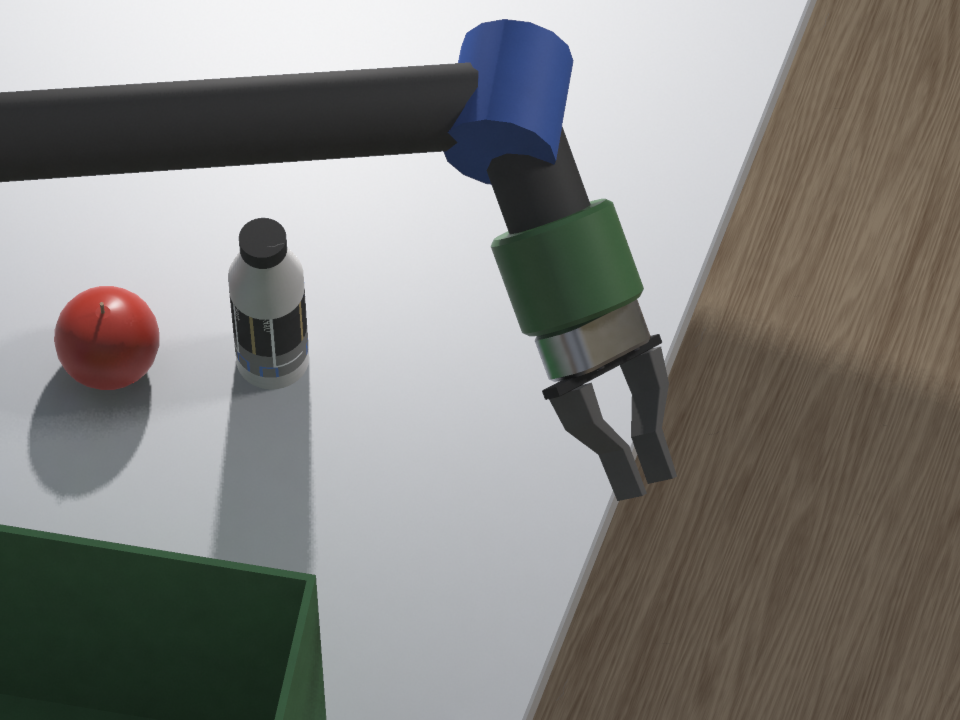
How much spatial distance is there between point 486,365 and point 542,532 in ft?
0.43

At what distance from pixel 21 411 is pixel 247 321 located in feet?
0.56

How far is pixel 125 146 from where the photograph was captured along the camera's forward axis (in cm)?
203.4

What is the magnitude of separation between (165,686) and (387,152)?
1.270 feet

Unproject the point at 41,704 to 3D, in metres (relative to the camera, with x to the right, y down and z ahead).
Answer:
(-0.272, 0.214, 2.308)

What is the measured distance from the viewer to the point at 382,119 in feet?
6.78

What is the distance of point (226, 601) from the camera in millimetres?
2149

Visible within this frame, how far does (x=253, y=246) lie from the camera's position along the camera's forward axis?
2317mm

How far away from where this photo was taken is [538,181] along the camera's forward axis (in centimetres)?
208.8

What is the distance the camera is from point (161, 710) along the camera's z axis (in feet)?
7.51

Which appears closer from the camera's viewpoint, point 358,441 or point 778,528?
point 358,441

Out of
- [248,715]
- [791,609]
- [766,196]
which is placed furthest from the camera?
[766,196]

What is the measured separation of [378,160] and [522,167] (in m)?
0.45

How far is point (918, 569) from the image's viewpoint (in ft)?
10.22

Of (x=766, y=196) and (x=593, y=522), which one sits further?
(x=766, y=196)

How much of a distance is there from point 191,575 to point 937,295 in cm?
127.4

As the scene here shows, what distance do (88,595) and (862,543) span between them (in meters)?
1.10

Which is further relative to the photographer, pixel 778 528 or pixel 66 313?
pixel 778 528

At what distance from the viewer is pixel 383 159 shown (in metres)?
2.53

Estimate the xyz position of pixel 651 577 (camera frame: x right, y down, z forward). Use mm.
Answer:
(143, 182, 3109)

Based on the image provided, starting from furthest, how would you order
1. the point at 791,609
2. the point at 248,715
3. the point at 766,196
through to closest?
the point at 766,196
the point at 791,609
the point at 248,715

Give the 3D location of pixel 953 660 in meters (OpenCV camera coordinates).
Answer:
(0.391, 0.248, 3.070)

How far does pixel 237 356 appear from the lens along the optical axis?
2423 millimetres
